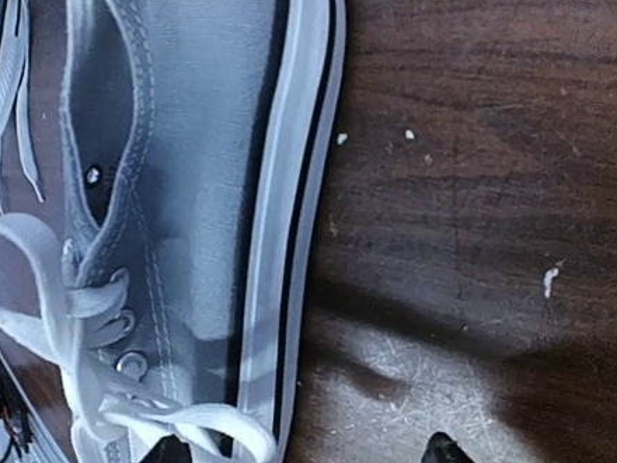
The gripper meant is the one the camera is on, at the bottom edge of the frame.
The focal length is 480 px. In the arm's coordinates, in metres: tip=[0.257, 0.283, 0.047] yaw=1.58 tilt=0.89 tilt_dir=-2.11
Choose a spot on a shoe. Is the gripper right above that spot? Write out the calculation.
Shoe: pixel (206, 10)
Spot straight below the gripper: (406, 406)
Error right in the image ~ -0.026 m
Error up in the image ~ 0.103 m
Image right, in the arm's axes = (cos(yaw), sin(yaw)) = (cos(1.58), sin(1.58)) = (-0.009, 1.000)
Image up, in the arm's axes = (-sin(yaw), cos(yaw)) = (-1.000, -0.009)
Move = error right * image right + error up * image up = -0.026 * (-0.009, 1.000) + 0.103 * (-1.000, -0.009) = (-0.103, -0.027) m
Target = tip + move = (0.257, 0.283) + (-0.103, -0.027) = (0.154, 0.256) m
Length of the move = sqrt((-0.103)**2 + (-0.027)**2) = 0.106 m
Lined up (within 0.02 m)? 0.106 >= 0.02, so no
